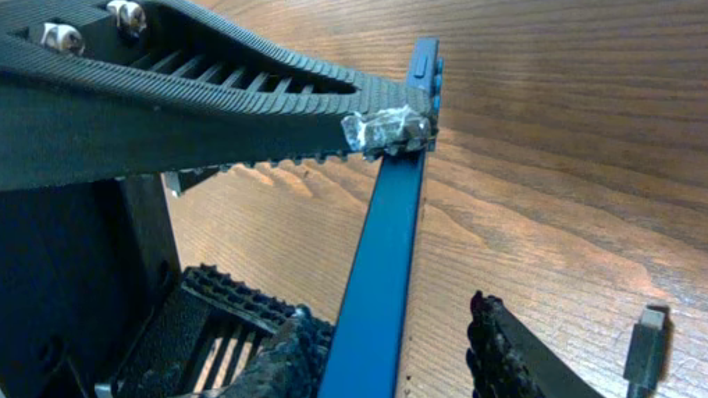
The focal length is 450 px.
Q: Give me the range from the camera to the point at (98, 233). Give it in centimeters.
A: About 11.5 centimeters.
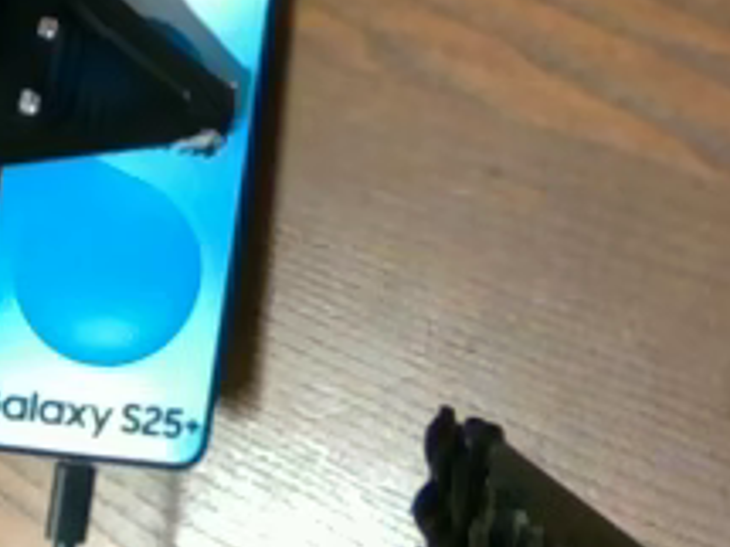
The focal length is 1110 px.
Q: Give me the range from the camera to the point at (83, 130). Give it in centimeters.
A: About 28.8 centimeters.
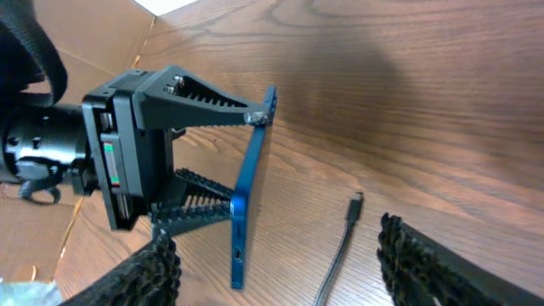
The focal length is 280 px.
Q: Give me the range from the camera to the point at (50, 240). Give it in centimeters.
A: About 73.2 centimeters.
